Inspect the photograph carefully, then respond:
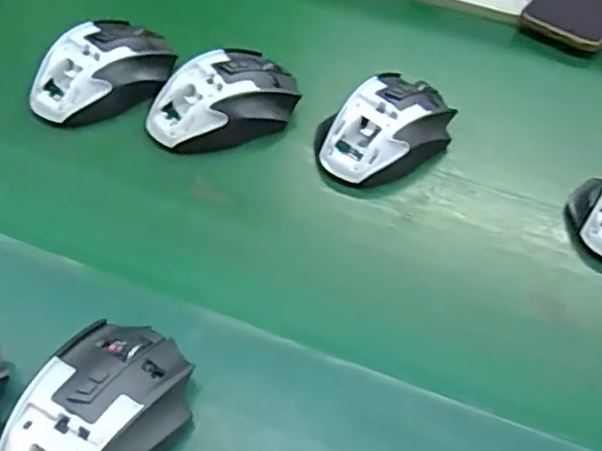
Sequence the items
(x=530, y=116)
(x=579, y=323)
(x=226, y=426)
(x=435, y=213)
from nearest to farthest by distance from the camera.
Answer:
(x=226, y=426)
(x=579, y=323)
(x=435, y=213)
(x=530, y=116)

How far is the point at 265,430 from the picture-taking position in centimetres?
34.3

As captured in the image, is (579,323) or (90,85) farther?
(90,85)

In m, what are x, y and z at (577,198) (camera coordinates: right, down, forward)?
(0.195, -0.019, 0.467)

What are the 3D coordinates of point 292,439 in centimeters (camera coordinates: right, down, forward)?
(-0.5, 11.2, 34.2)

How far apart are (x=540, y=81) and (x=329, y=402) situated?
526 millimetres

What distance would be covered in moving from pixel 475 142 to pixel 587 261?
1.221 feet

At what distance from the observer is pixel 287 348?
14.57 inches

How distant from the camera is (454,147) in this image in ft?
2.663

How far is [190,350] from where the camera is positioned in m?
0.360

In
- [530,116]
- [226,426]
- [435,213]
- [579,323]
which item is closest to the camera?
[226,426]

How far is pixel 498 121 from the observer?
781mm

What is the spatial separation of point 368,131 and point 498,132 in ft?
1.200

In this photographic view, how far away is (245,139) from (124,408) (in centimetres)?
23.9

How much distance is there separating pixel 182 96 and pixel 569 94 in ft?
1.508

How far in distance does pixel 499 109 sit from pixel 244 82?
40.3 centimetres

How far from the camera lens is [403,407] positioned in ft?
1.152

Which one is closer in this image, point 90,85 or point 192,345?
point 192,345

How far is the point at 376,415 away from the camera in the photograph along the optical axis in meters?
0.349

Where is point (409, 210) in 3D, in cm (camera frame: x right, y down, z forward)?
(7.6, -1.0, 46.0)

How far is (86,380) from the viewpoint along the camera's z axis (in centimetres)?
31.3

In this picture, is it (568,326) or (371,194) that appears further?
(371,194)

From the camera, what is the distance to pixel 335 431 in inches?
13.59
